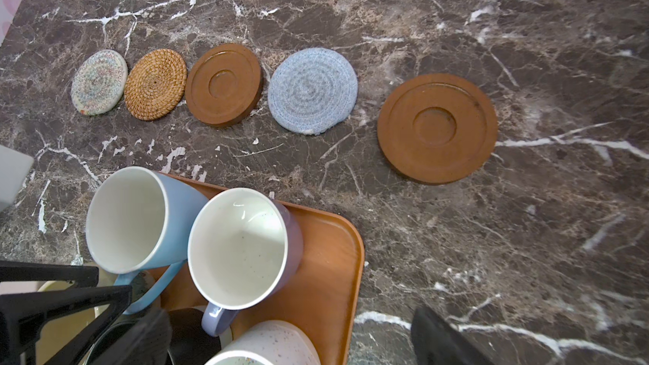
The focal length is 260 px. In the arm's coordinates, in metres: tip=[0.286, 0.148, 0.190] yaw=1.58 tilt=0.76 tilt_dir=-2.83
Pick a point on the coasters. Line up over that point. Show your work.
Coasters: at (223, 85)
Spot straight below the gripper: (333, 273)
Gap right in the picture: about -0.133 m
Gap up in the picture: about 0.220 m
Picture right, in the arm's axes = (cos(yaw), sin(yaw)) = (cos(1.58), sin(1.58)) = (-0.009, 1.000)
Picture up, in the arm's axes = (-sin(yaw), cos(yaw)) = (-1.000, -0.009)
Move = gap right * picture right + gap up * picture up = -0.133 * (-0.009, 1.000) + 0.220 * (-1.000, -0.009) = (-0.219, -0.135) m
New position = tip + move = (0.286, 0.148) + (-0.219, -0.135) = (0.067, 0.013) m
Distance to move = sqrt((-0.219)^2 + (-0.135)^2) = 0.257 m
Already lined up (within 0.02 m)? 0.257 >= 0.02, so no
